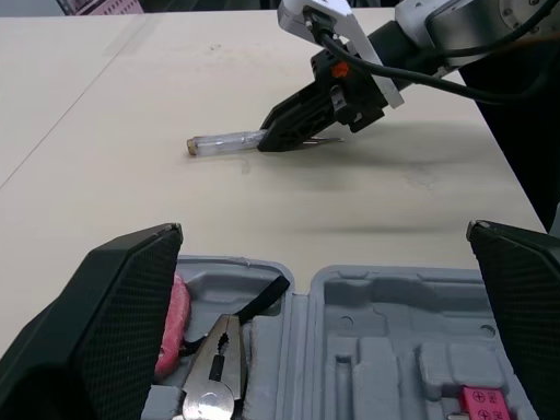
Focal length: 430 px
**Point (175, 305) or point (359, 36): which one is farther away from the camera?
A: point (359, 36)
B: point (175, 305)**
A

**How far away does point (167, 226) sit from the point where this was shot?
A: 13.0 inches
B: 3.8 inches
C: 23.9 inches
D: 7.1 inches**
B

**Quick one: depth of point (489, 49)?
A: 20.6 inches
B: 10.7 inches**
B

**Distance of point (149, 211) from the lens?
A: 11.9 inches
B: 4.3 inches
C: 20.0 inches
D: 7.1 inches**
A

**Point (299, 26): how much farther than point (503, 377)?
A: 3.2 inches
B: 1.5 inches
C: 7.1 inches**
A

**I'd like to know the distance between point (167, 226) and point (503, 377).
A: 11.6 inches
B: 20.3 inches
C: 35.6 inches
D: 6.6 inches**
D

